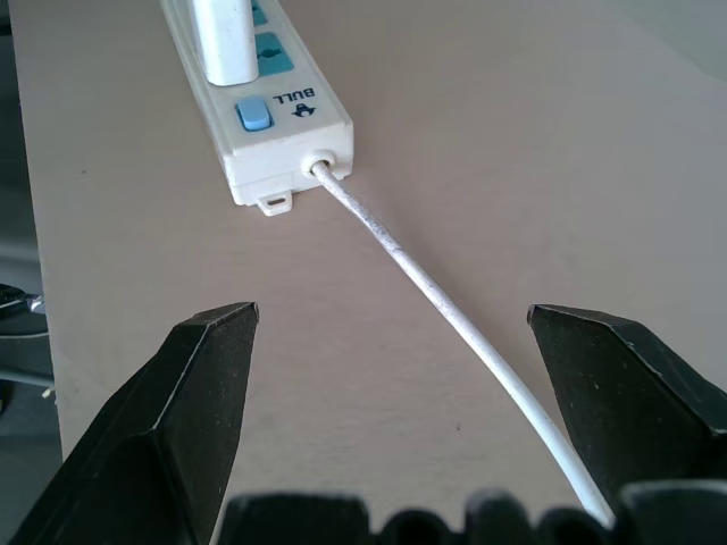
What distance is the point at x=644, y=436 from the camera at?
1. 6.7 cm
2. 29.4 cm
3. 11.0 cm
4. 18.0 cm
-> 1. 6.7 cm
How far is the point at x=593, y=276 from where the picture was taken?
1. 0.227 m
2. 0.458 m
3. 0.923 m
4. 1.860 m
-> 1. 0.227 m
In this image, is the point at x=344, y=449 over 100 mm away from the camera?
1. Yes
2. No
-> 1. Yes
